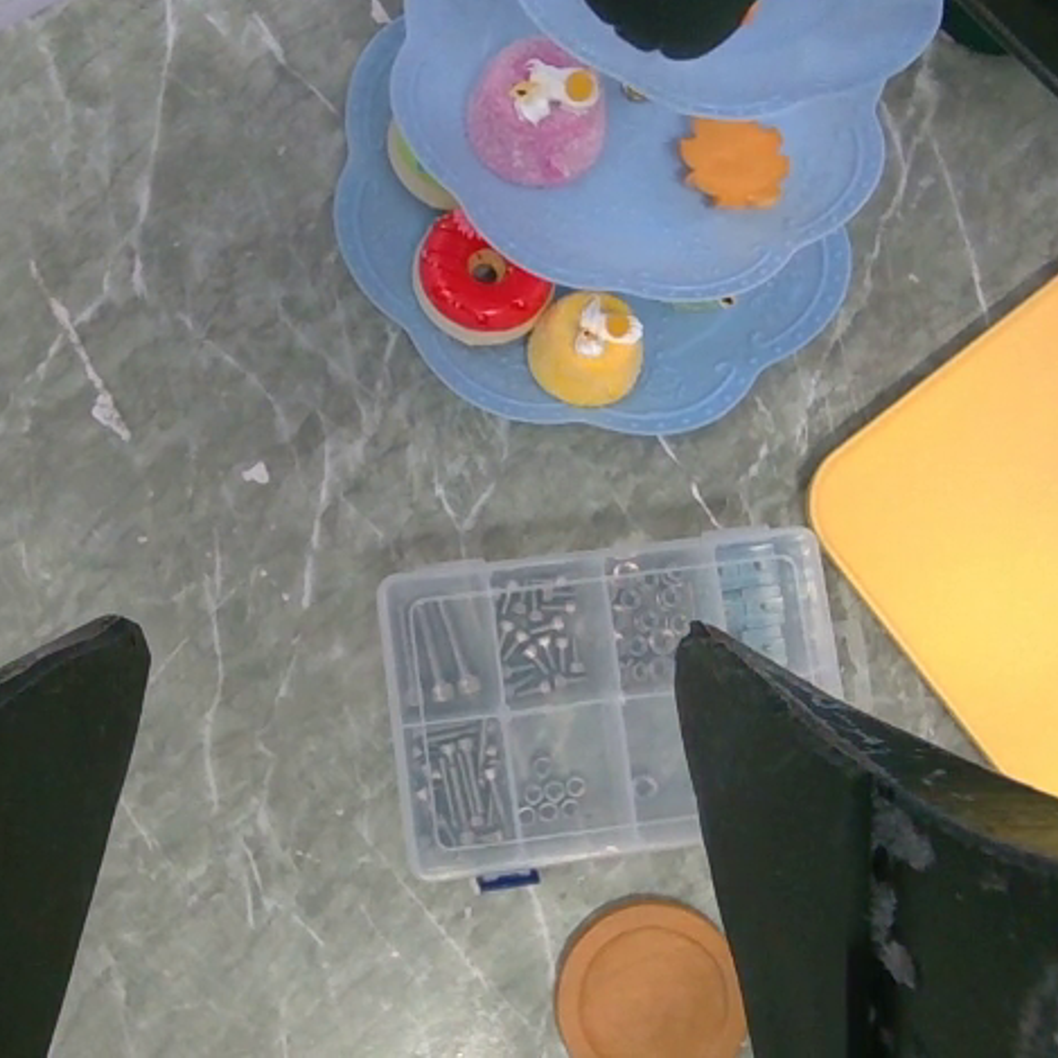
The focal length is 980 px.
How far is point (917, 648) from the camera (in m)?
0.479
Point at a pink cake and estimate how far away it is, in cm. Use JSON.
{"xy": [535, 154], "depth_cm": 37.3}
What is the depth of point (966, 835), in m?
0.070
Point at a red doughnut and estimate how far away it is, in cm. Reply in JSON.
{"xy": [483, 296], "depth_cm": 45.9}
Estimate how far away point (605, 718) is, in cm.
43.1
